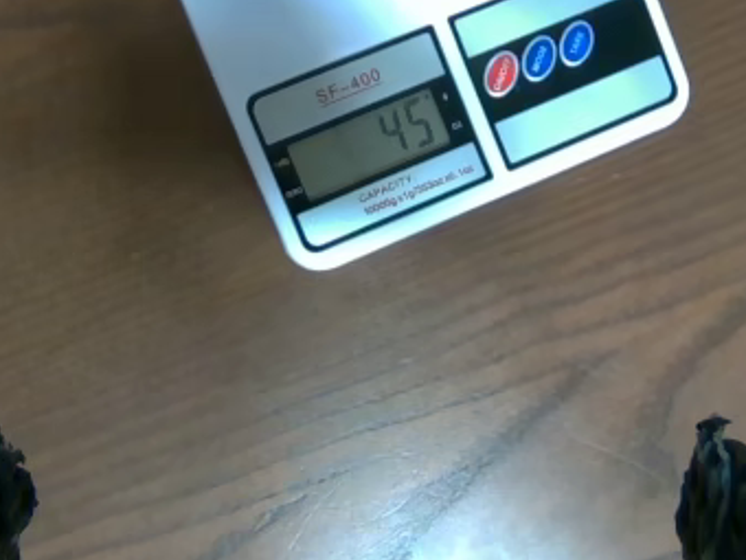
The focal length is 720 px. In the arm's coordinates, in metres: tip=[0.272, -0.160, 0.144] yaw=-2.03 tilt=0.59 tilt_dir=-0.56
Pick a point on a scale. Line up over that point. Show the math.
Scale: at (444, 60)
Going straight down, the gripper lands at: (323, 383)
Error right in the picture ≈ 0.037 m
Error up in the picture ≈ 0.108 m
Picture right, in the arm's axes = (cos(yaw), sin(yaw)) = (cos(-2.03), sin(-2.03)) = (-0.443, -0.896)
Picture up, in the arm's axes = (-sin(yaw), cos(yaw)) = (0.896, -0.443)
Move = error right · picture right + error up · picture up = 0.037 · (-0.443, -0.896) + 0.108 · (0.896, -0.443) = (0.080, -0.081) m
New position = tip + move = (0.272, -0.160) + (0.080, -0.081) = (0.352, -0.241) m
Distance to move = √(0.080² + (-0.081)²) = 0.114 m
Lined up before moving (within 0.02 m)? 0.114 ≥ 0.02, so no
